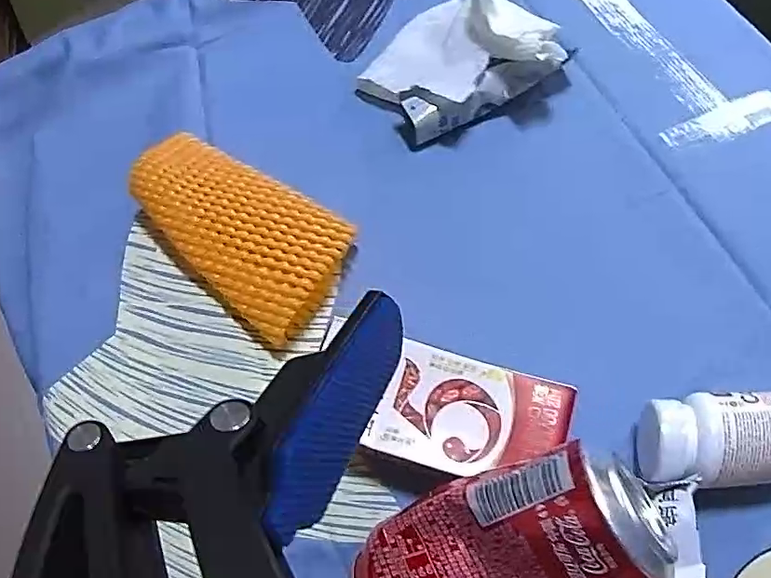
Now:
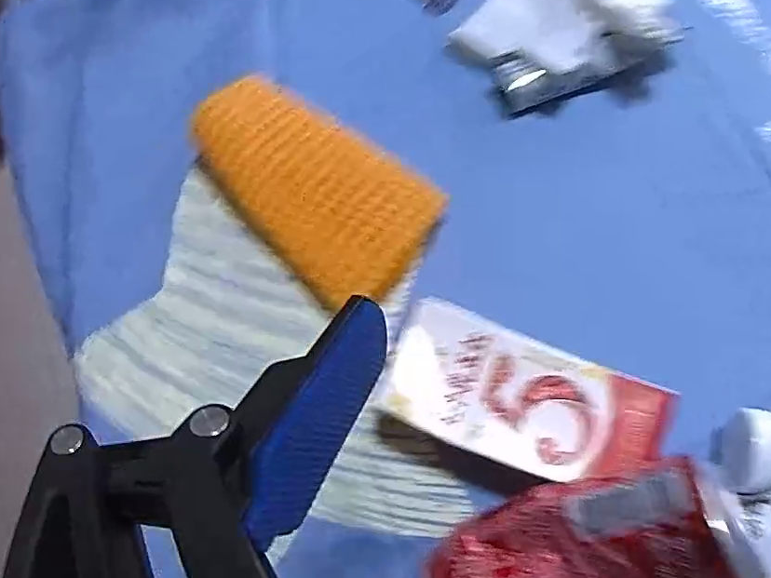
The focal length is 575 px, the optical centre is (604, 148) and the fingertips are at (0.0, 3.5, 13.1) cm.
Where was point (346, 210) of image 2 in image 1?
[265, 248]
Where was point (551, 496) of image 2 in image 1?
[455, 488]
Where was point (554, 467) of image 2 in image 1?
[464, 464]
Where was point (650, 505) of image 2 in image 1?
[541, 488]
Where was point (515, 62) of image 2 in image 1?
[414, 98]
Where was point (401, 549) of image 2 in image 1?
[340, 556]
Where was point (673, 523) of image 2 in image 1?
[562, 503]
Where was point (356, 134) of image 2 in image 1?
[270, 179]
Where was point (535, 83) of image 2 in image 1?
[432, 116]
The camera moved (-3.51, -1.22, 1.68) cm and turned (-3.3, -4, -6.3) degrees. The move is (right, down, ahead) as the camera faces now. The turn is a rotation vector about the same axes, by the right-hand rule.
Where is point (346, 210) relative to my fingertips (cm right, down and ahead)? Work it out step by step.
Same point in image 1: (265, 248)
Lens distortion: too large to triangulate
Estimated depth ~ 24.3 cm
Right of the camera ~ -11.8 cm
Down from the camera ~ 2.8 cm
Offset = (right, down, depth) - fingertips = (-11.8, 2.8, 24.3) - (0.0, 3.5, 13.1) = (-11.8, -0.7, 11.2) cm
Is that point where the fingertips would close? no
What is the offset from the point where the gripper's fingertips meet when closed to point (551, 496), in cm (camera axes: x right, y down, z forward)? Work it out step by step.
Same point in image 1: (455, 488)
Lens distortion: too large to triangulate
Estimated depth ~ 16.6 cm
Right of the camera ~ -1.8 cm
Down from the camera ~ 11.6 cm
Offset = (right, down, depth) - fingertips = (-1.8, 11.6, 16.6) - (0.0, 3.5, 13.1) = (-1.8, 8.1, 3.5) cm
Is that point where the fingertips would close? no
